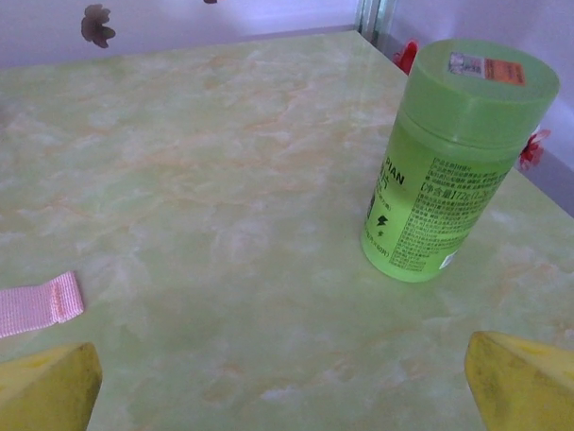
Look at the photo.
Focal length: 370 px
Based on the wrist camera, what up or down move of the end effector aligns it with the green bottle at (442, 201) in centimeters?
-> up by 1.3 cm
Relative to the gripper, is the green bottle at (442, 201) on the left?
[A] Yes
[B] No
-> [B] No
How far across, left or right, is the pink strap at (26, 310) from the jaws?
[A] right by 12.3 cm
[B] left by 12.3 cm
-> [B] left by 12.3 cm
How much reach is still needed along the approach axis to get level with the green bottle at (442, 201)?
[A] 20.4 cm
[B] 6.9 cm
[C] 4.0 cm
[D] 11.8 cm
-> [B] 6.9 cm
In the direction the gripper is pointing, how far off is the pink strap at (26, 310)?
[A] 29.1 cm
[B] 14.5 cm
[C] 7.3 cm
[D] 3.6 cm
-> [C] 7.3 cm
